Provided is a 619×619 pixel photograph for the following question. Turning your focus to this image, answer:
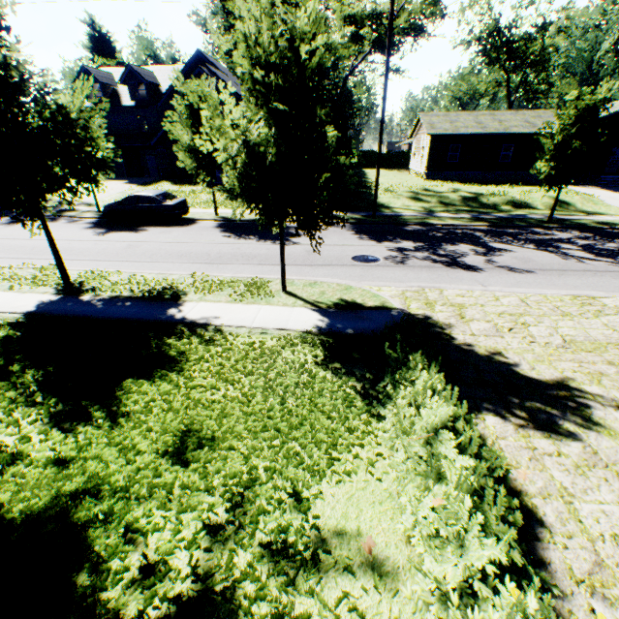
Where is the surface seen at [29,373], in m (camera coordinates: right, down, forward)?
(-5.00, 1.14, 5.55)

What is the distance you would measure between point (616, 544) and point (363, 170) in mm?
48733

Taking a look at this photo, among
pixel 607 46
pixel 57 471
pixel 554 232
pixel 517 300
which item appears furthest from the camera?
pixel 607 46

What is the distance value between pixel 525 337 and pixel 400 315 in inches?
107

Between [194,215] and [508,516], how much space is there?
2060cm

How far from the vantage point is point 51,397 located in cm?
484

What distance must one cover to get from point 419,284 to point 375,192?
9887 millimetres

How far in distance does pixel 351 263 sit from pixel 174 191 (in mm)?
22846

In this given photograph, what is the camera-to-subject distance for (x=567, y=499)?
11.0 ft

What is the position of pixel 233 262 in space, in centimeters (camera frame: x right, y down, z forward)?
(-286, -181, 1176)

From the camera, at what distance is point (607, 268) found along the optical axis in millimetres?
10780

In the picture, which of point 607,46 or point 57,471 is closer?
point 57,471

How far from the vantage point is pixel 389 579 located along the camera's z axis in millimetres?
2606

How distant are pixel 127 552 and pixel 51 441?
2.31 m

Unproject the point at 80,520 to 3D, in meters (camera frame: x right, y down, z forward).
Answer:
(-2.18, 2.02, 2.96)

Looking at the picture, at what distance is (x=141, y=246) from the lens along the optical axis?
13711 millimetres

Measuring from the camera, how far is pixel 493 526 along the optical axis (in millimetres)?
2690

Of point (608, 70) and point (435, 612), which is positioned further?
point (608, 70)

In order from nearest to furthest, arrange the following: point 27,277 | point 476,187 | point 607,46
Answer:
point 27,277, point 476,187, point 607,46

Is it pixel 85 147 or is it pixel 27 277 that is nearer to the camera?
pixel 85 147

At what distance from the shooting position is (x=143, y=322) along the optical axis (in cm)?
747

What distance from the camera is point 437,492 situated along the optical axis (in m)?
3.10

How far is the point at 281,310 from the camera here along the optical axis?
26.2 ft
